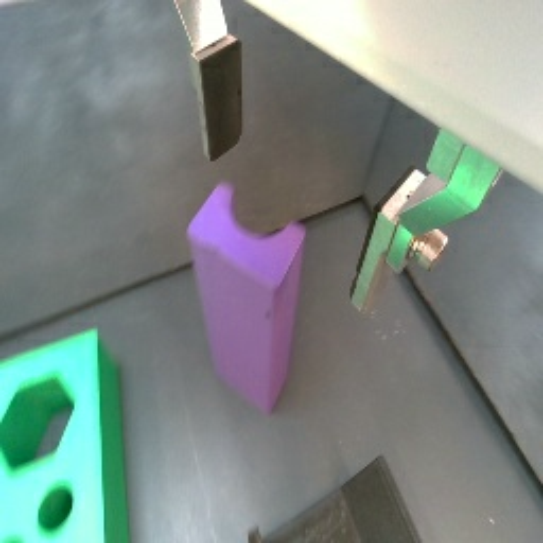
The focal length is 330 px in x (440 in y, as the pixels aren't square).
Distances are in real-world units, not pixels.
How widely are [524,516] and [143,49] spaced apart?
44.2cm

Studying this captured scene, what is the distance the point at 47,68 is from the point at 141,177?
0.103 metres

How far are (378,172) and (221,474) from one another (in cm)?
29.7

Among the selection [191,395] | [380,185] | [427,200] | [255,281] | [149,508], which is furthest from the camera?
[380,185]

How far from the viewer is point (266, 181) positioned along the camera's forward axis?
36.6 centimetres

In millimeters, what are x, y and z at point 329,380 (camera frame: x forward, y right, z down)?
(305, 59, 74)

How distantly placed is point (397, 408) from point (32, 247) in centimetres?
35.4

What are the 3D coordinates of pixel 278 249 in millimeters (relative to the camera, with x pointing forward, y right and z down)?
(181, 7, -10)

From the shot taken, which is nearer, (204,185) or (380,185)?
(204,185)

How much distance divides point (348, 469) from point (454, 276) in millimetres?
172

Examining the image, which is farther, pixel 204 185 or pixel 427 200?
pixel 204 185

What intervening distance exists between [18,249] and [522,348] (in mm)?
453

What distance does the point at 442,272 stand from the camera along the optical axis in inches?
12.89

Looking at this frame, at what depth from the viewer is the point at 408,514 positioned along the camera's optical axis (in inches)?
8.87

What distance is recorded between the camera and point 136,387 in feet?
0.985

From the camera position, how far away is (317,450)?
278mm

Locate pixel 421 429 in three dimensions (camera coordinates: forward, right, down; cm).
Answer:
(28.6, 13.5, 10.1)

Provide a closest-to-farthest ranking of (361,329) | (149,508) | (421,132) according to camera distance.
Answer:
(149,508), (361,329), (421,132)

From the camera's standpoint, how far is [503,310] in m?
0.289

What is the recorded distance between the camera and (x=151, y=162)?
329 mm

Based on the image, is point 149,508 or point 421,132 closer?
point 149,508

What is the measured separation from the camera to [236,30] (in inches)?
13.06

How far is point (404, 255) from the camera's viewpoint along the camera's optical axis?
10.5cm
